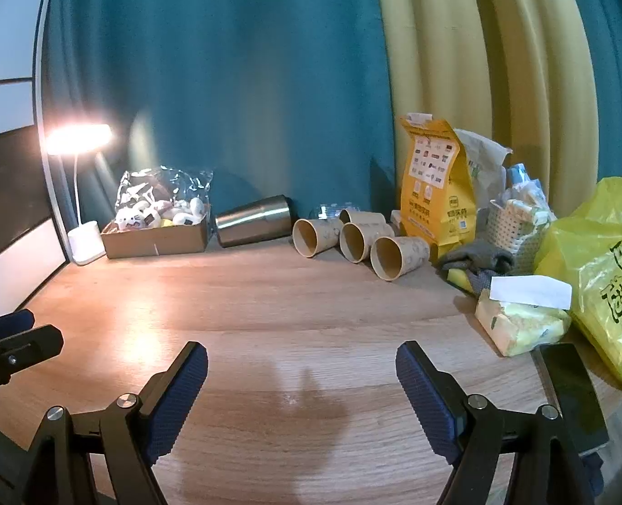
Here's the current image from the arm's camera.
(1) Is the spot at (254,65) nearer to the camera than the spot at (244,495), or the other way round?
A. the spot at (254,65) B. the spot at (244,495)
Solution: B. the spot at (244,495)
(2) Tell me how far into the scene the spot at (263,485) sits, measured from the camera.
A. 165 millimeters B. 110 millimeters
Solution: A. 165 millimeters
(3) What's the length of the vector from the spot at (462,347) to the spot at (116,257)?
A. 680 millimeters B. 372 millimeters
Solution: A. 680 millimeters
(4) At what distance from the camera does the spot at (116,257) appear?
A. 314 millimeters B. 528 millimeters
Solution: B. 528 millimeters
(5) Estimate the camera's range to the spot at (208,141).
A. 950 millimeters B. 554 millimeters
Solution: B. 554 millimeters
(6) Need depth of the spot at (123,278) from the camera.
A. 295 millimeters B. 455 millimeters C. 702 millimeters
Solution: B. 455 millimeters
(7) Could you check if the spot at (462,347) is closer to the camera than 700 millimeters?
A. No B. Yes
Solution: B. Yes
